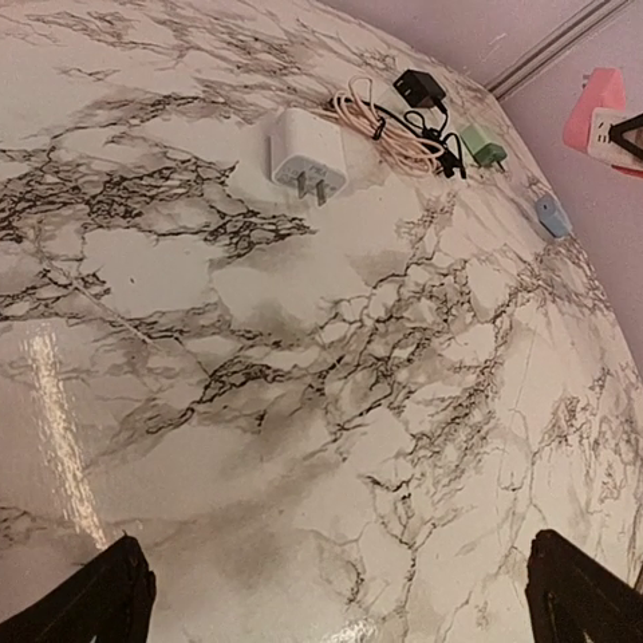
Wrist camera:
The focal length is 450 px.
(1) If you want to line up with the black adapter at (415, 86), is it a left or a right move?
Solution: right
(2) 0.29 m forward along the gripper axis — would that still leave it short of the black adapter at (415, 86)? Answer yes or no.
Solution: yes
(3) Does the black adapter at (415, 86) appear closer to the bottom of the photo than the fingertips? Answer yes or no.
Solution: no
